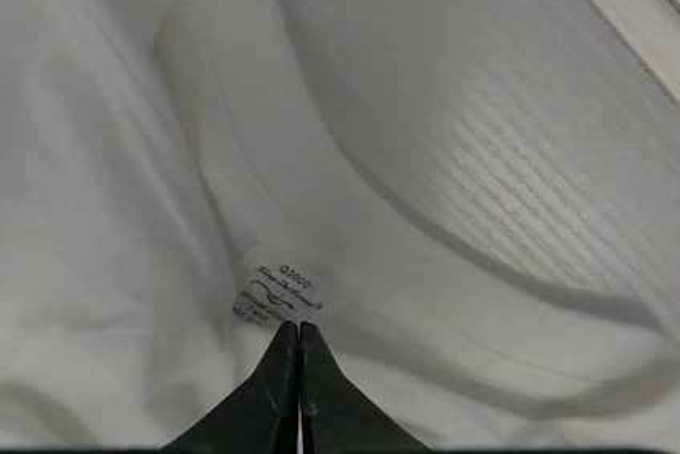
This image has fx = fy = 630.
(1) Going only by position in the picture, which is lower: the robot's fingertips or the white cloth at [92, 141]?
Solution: The robot's fingertips.
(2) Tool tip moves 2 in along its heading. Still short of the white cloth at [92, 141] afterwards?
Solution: No.
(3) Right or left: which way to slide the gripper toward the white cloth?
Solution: left
